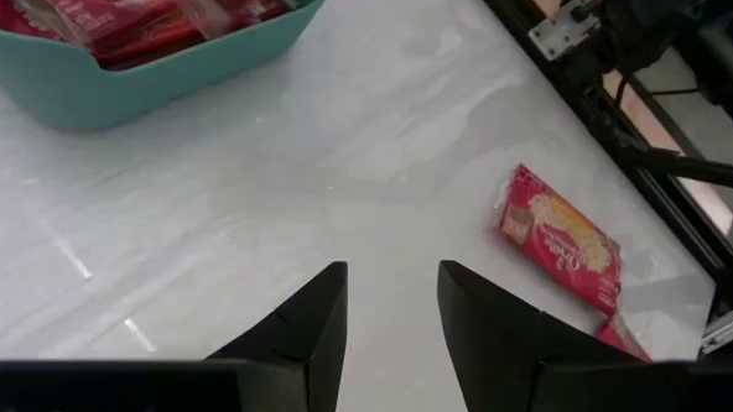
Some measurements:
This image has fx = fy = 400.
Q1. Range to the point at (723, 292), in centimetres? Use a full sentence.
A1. The point at (723, 292) appears at a camera distance of 54.3 centimetres.

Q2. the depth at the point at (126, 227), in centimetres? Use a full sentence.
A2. Relative to the camera, the point at (126, 227) sits at a depth of 26.2 centimetres.

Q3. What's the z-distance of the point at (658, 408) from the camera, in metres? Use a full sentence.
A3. In camera coordinates, the point at (658, 408) has a depth of 0.038 metres.

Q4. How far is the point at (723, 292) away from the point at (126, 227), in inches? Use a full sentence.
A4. In the real scene, the point at (723, 292) and the point at (126, 227) are separated by 27.9 inches, point to point.

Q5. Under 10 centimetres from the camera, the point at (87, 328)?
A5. no

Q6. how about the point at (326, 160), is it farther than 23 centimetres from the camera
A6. yes

